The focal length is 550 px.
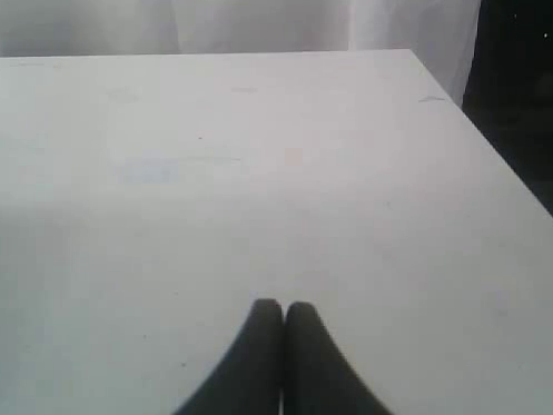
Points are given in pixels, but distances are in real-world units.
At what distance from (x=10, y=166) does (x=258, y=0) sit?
41.6 cm

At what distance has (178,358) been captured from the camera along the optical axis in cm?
32.1

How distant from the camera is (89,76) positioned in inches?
26.43

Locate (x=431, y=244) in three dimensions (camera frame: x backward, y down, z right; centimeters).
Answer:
(-39.9, 2.7, 11.3)

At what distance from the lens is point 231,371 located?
8.6 centimetres

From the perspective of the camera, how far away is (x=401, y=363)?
31.4cm

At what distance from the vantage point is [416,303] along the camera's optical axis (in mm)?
351

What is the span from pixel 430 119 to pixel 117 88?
356 mm

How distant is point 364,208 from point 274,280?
108 mm

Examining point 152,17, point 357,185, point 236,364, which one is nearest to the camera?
point 236,364

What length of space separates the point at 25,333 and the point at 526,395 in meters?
0.290

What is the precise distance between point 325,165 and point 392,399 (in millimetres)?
242

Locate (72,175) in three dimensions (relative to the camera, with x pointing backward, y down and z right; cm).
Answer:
(-48.6, -2.8, -17.9)

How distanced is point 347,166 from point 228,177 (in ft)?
0.350

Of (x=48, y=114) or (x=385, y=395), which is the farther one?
(x=48, y=114)

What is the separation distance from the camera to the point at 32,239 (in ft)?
1.360

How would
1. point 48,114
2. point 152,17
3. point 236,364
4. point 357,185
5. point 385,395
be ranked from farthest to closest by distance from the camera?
point 152,17
point 48,114
point 357,185
point 385,395
point 236,364

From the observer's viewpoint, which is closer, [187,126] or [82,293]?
[82,293]

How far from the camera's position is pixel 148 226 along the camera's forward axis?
424mm

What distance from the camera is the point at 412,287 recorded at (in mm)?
364

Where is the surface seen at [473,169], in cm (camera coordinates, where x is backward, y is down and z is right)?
(-48.0, -3.3, 17.3)

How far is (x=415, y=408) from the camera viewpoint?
0.290m

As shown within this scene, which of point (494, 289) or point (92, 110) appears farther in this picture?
point (92, 110)
